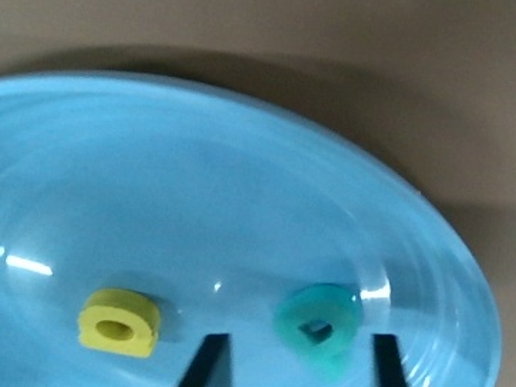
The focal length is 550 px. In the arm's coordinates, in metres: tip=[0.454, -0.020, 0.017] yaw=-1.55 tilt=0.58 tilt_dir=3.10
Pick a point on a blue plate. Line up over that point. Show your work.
Blue plate: at (31, 192)
Going straight down, the gripper lands at: (302, 325)
Offset right in the picture ~ -0.075 m
Offset up in the picture ~ 0.048 m
Picture right, in the arm's axes = (cos(yaw), sin(yaw)) = (cos(-1.55), sin(-1.55)) = (0.021, -1.000)
Picture up, in the arm's axes = (-sin(yaw), cos(yaw)) = (1.000, 0.021)
Move = offset right * picture right + offset up * picture up = -0.075 * (0.021, -1.000) + 0.048 * (1.000, 0.021) = (0.046, 0.076) m
Goal = tip + move = (0.454, -0.020) + (0.046, 0.076) = (0.500, 0.056) m
Distance to move = sqrt(0.046**2 + 0.076**2) = 0.089 m
Lined up before moving (within 0.02 m)? 0.089 >= 0.02, so no
